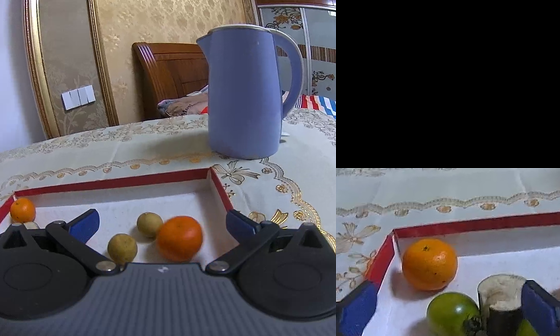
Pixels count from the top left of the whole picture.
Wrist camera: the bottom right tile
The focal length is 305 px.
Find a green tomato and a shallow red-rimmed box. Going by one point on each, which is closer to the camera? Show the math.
Green tomato: pixel (453, 316), depth ≈ 18.2 cm
Shallow red-rimmed box: pixel (534, 221), depth ≈ 26.5 cm
Depths: 18.2 < 26.5
Closer: green tomato
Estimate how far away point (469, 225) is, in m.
0.27
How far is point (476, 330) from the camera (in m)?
0.18
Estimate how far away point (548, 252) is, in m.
0.27
